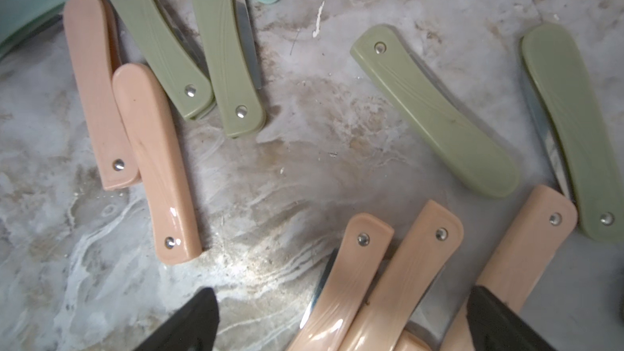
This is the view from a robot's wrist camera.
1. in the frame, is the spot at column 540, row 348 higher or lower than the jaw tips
lower
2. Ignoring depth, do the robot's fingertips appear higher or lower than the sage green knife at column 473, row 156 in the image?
lower
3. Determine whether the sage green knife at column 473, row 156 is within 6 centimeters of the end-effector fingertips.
no
